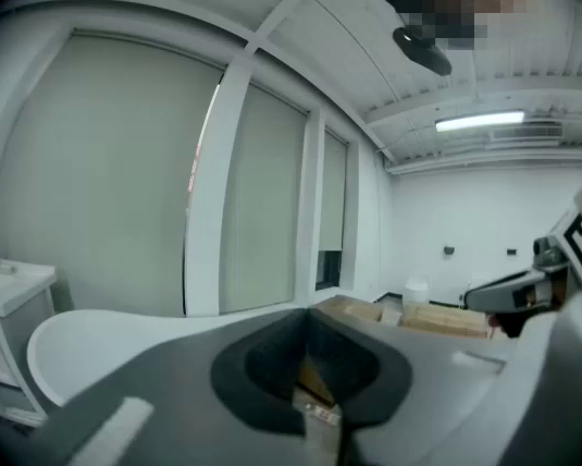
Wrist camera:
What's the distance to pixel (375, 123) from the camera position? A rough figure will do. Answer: 1.95 m.
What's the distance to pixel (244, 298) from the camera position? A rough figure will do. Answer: 1.43 m.
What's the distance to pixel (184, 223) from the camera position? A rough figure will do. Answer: 1.07 m.
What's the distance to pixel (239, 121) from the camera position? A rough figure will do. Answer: 1.27 m.
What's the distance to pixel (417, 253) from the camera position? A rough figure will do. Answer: 3.09 m.
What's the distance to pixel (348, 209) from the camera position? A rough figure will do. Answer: 2.45 m.
